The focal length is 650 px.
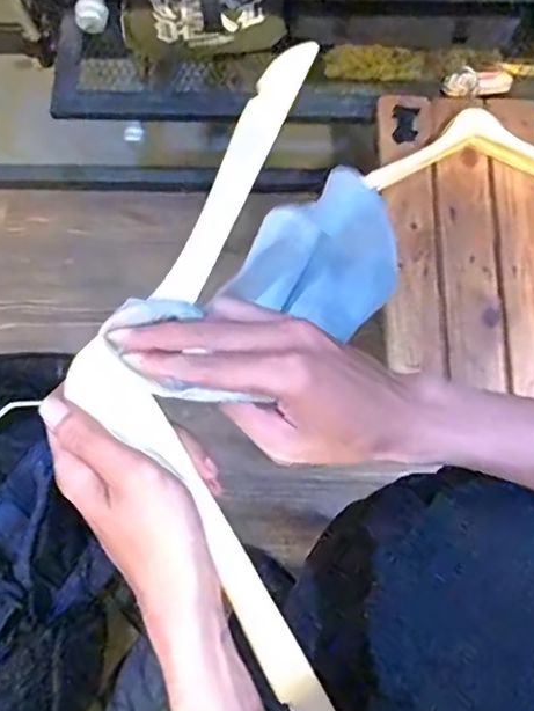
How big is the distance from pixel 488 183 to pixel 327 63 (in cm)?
35.7

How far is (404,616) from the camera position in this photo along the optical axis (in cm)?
44.3

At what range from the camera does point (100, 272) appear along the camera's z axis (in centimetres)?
152.9

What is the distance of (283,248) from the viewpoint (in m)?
0.467

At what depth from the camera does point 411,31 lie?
110.1 centimetres

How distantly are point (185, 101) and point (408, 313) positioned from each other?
0.554 metres

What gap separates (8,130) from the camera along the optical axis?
171.2 cm

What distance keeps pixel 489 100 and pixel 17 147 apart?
1.248 m

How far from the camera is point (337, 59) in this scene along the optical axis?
3.736ft

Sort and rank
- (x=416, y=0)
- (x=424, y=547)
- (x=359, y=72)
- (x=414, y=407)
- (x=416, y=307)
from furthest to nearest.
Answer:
(x=359, y=72) > (x=416, y=307) > (x=416, y=0) > (x=424, y=547) > (x=414, y=407)

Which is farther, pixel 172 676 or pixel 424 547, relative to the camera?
pixel 424 547

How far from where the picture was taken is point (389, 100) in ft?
3.642

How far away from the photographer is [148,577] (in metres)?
0.334

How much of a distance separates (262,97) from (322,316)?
15.7 centimetres

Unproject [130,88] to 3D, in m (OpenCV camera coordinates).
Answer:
(-0.254, -0.496, 1.174)

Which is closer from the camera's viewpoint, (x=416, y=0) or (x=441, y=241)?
(x=416, y=0)

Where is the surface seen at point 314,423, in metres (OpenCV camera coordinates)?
(0.025, 0.035, 0.348)

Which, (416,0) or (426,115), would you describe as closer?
(416,0)

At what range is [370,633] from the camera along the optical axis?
445 millimetres

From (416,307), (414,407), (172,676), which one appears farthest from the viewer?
(416,307)

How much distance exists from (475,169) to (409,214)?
0.153 meters

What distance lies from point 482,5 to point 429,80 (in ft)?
0.771

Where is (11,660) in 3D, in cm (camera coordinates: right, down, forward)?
(-43.5, 51.5, 113.5)
